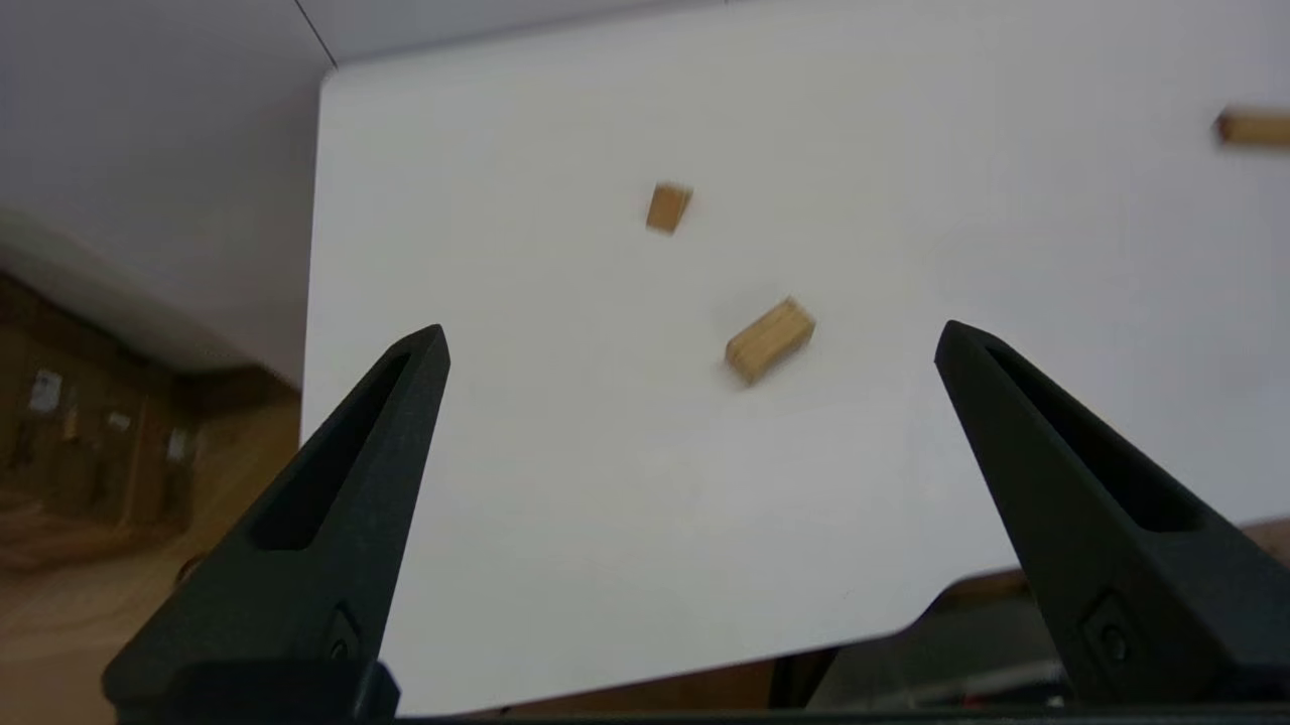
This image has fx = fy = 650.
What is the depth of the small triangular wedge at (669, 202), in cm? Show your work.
Actual size ≈ 4.0 cm
Opposite edges: (661, 231), (675, 184)
Size in pixels = √((675 − 661)² + (231 − 184)²) = 49 px
Distance = focal length × actual size ÷ size in pixels = 650 × 4.0 ÷ 49 = 53.1 cm
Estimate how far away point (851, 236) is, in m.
0.53
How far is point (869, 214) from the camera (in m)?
0.54
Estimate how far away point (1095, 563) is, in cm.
7.8
